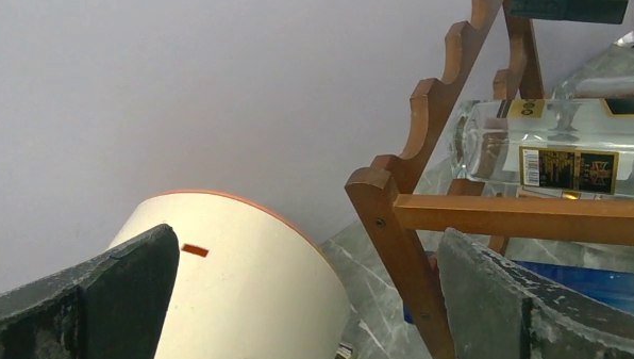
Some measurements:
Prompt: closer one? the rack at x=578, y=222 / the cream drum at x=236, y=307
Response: rack

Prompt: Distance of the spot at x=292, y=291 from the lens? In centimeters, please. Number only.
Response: 37.7

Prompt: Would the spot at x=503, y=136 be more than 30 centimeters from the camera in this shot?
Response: yes

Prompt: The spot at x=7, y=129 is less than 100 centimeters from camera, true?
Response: yes

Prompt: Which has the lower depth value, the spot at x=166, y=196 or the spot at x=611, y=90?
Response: spot at x=166, y=196

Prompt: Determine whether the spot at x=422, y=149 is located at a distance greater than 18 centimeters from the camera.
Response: yes

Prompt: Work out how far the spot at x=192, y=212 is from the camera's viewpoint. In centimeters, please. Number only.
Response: 38.8

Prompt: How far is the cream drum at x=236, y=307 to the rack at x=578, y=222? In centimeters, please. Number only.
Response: 23.5

